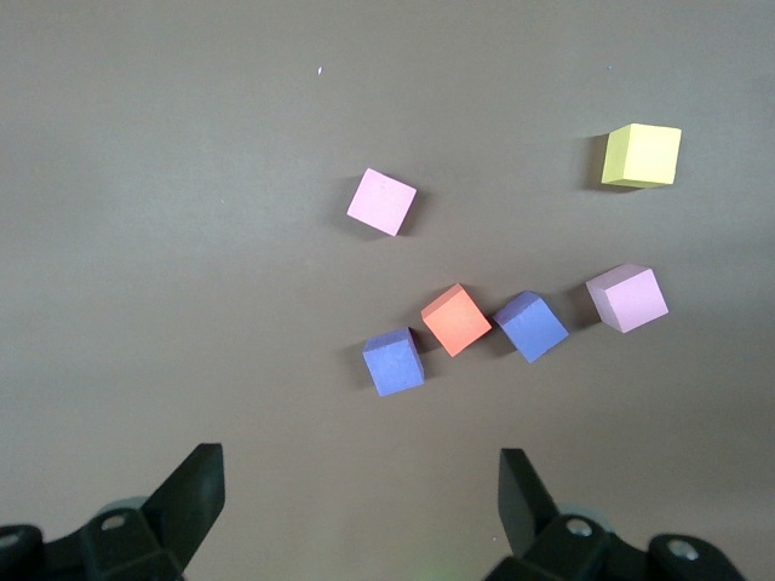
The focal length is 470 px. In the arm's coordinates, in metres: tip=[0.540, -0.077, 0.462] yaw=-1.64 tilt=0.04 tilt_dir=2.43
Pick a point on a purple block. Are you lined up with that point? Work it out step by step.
Purple block: at (394, 363)
Going straight down, the gripper lands at: (392, 300)
Error right in the image ≈ 0.002 m
Error up in the image ≈ -0.071 m
Image right, in the arm's axes = (cos(yaw), sin(yaw)) = (cos(-1.64), sin(-1.64)) = (-0.069, -0.998)
Image up, in the arm's axes = (-sin(yaw), cos(yaw)) = (0.998, -0.069)
Move = error right * image right + error up * image up = 0.002 * (-0.069, -0.998) + (-0.071) * (0.998, -0.069) = (-0.071, 0.003) m
Goal = tip + move = (0.540, -0.077) + (-0.071, 0.003) = (0.469, -0.074) m
Distance to move = sqrt((-0.071)^2 + 0.003^2) = 0.071 m
Lined up (within 0.02 m)? 0.071 >= 0.02, so no
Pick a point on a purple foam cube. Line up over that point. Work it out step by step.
Purple foam cube: at (526, 320)
Going straight down, the gripper lands at: (392, 300)
Error right in the image ≈ 0.164 m
Error up in the image ≈ -0.020 m
Image right, in the arm's axes = (cos(yaw), sin(yaw)) = (cos(-1.64), sin(-1.64)) = (-0.069, -0.998)
Image up, in the arm's axes = (-sin(yaw), cos(yaw)) = (0.998, -0.069)
Move = error right * image right + error up * image up = 0.164 * (-0.069, -0.998) + (-0.020) * (0.998, -0.069) = (-0.031, -0.162) m
Goal = tip + move = (0.540, -0.077) + (-0.031, -0.162) = (0.509, -0.239) m
Distance to move = sqrt((-0.031)^2 + (-0.162)^2) = 0.165 m
Lined up before moving (within 0.02 m)? 0.165 >= 0.02, so no
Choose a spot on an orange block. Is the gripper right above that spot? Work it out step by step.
Orange block: at (453, 317)
Going straight down, the gripper lands at: (392, 300)
Error right in the image ≈ 0.075 m
Error up in the image ≈ -0.015 m
Image right, in the arm's axes = (cos(yaw), sin(yaw)) = (cos(-1.64), sin(-1.64)) = (-0.069, -0.998)
Image up, in the arm's axes = (-sin(yaw), cos(yaw)) = (0.998, -0.069)
Move = error right * image right + error up * image up = 0.075 * (-0.069, -0.998) + (-0.015) * (0.998, -0.069) = (-0.020, -0.074) m
Goal = tip + move = (0.540, -0.077) + (-0.020, -0.074) = (0.520, -0.151) m
Distance to move = sqrt((-0.020)^2 + (-0.074)^2) = 0.077 m
Lined up (within 0.02 m)? 0.077 >= 0.02, so no
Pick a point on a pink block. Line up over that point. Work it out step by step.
Pink block: at (380, 205)
Going straight down, the gripper lands at: (392, 300)
Error right in the image ≈ -0.009 m
Error up in the image ≈ 0.122 m
Image right, in the arm's axes = (cos(yaw), sin(yaw)) = (cos(-1.64), sin(-1.64)) = (-0.069, -0.998)
Image up, in the arm's axes = (-sin(yaw), cos(yaw)) = (0.998, -0.069)
Move = error right * image right + error up * image up = -0.009 * (-0.069, -0.998) + 0.122 * (0.998, -0.069) = (0.122, 0.001) m
Goal = tip + move = (0.540, -0.077) + (0.122, 0.001) = (0.662, -0.076) m
Distance to move = sqrt(0.122^2 + 0.001^2) = 0.122 m
Lined up before moving (within 0.02 m)? 0.122 >= 0.02, so no
